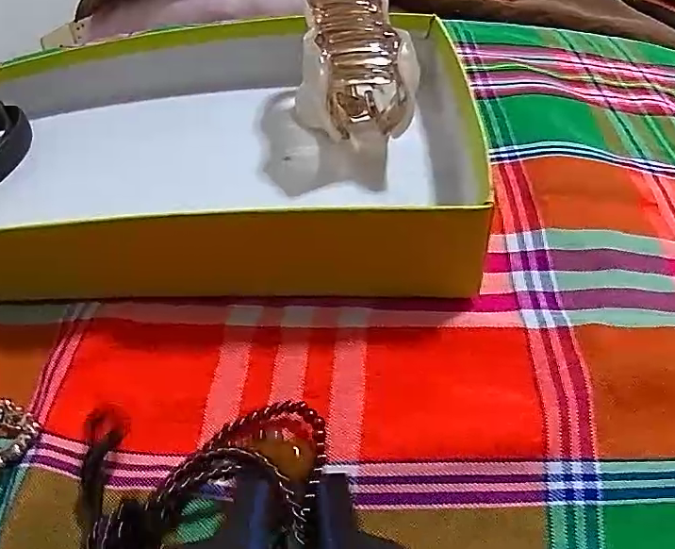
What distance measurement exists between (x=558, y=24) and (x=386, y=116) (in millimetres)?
303

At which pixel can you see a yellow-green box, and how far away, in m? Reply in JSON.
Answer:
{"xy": [139, 262], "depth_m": 0.158}

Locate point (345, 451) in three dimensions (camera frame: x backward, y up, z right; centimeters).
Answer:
(-13.1, -4.1, 0.2)

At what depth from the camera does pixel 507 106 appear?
24.5 centimetres

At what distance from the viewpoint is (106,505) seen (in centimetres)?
12.1

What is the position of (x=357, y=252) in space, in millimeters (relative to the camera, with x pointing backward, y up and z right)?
(-153, 6, 5)

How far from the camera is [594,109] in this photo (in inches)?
9.59

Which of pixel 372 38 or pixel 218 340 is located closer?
pixel 218 340

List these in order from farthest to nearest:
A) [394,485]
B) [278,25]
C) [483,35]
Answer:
[483,35]
[278,25]
[394,485]

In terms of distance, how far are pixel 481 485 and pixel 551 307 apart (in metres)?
0.061

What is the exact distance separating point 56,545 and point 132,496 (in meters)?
0.023

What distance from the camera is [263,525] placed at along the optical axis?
9.8 cm

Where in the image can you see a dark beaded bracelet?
[234, 470]

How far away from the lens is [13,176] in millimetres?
234

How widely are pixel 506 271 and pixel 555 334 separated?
0.028 meters

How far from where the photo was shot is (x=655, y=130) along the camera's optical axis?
23.4cm

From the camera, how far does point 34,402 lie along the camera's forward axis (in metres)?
0.145

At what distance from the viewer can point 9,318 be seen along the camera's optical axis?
170mm

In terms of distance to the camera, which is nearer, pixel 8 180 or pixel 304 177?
pixel 304 177
